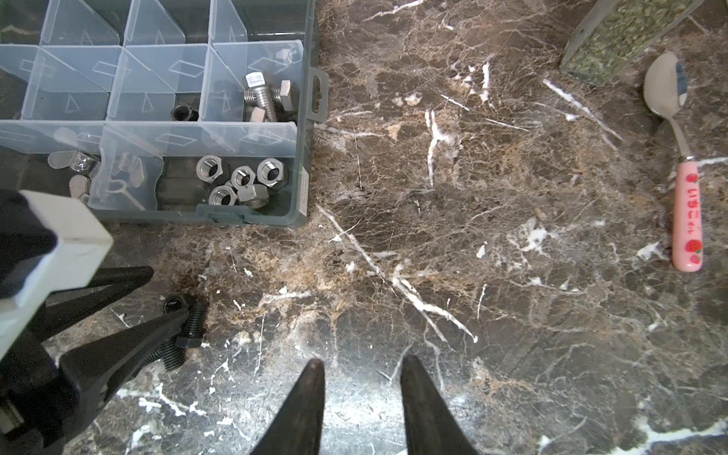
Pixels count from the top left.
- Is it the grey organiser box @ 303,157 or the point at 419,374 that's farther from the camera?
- My answer is the grey organiser box @ 303,157.
